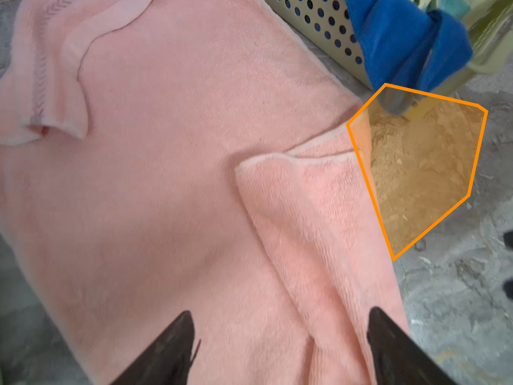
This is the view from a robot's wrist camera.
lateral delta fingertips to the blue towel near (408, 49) Right: 107 millimeters.
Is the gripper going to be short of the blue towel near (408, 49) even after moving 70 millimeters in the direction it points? Yes.
